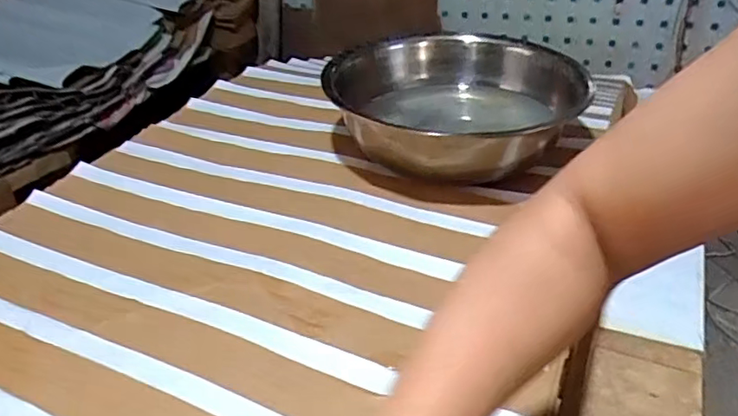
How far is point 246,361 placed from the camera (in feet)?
1.680

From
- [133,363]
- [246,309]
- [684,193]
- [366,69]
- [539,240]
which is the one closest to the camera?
[684,193]

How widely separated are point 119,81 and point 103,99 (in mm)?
95

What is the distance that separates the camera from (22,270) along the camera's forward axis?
0.634 metres

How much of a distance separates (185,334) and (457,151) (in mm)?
374

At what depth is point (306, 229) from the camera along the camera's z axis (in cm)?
66.3

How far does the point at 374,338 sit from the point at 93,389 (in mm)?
252

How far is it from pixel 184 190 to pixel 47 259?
0.619ft

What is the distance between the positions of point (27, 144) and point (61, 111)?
0.140 meters

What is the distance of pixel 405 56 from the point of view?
91.4 centimetres

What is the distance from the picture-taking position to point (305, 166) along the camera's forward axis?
800 mm

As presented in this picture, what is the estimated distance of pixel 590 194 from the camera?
0.995 ft

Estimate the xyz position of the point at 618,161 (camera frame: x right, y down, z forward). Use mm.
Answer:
(131, -24, 295)

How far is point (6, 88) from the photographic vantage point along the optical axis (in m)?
1.449

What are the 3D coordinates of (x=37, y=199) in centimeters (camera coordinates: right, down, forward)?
(-44.3, -1.1, 75.1)

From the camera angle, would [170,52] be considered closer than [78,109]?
No

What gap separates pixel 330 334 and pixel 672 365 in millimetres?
505

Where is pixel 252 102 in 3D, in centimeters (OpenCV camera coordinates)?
(-20.8, -18.8, 100.2)

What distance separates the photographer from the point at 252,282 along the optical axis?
1.954 ft

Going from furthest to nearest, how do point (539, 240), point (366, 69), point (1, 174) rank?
point (1, 174) → point (366, 69) → point (539, 240)

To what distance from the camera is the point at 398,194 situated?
0.720 meters

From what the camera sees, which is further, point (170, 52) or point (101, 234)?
point (170, 52)

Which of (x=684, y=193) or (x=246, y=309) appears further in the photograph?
(x=246, y=309)
